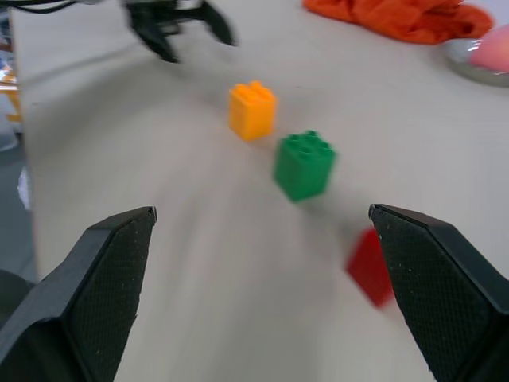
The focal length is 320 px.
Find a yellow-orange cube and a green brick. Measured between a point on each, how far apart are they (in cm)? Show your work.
Yellow-orange cube: pixel (253, 103), depth ≈ 27.0 cm
Green brick: pixel (305, 157), depth ≈ 21.7 cm
Difference in the image plane ≈ 6.3 cm
Depth difference = 27.0 - 21.7 = 5.3 cm
Straight-line distance = sqrt(difference in the image plane^2 + depth difference^2) = sqrt(6.3^2 + 5.3^2) = 8.2 cm
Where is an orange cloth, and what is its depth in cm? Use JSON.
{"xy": [423, 21], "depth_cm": 53.9}
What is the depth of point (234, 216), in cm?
22.3
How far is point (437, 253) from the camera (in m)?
0.069
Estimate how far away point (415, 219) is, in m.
0.080
